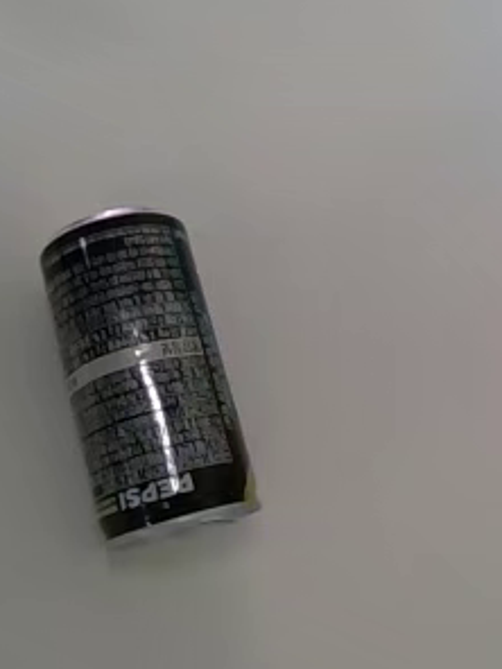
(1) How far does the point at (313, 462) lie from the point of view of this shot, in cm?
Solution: 33.6 cm.
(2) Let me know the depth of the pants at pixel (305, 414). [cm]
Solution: No pants in view, so I can't say.
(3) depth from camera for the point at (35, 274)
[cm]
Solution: 32.3 cm.
